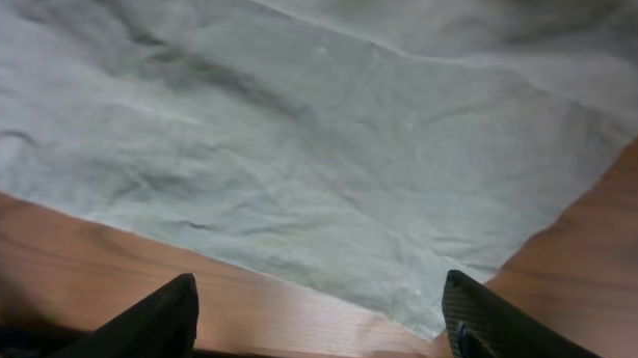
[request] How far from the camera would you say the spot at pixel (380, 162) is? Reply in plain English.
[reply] The spot at pixel (380, 162) sits about 22.2 centimetres away.
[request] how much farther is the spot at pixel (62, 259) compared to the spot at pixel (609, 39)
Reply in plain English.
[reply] Roughly 15.4 centimetres farther from the camera.
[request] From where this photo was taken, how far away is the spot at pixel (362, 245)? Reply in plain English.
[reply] Approximately 26.1 centimetres.
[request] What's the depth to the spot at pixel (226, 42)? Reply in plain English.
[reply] About 19.5 centimetres.
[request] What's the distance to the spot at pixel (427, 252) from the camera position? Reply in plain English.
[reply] I'd estimate 25.7 centimetres.
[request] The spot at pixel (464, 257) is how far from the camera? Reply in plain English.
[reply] 25.5 centimetres, roughly.
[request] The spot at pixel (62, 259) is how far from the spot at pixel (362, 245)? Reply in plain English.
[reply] My estimate is 28.9 centimetres.
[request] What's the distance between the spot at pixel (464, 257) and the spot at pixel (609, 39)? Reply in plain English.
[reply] 16.0 centimetres
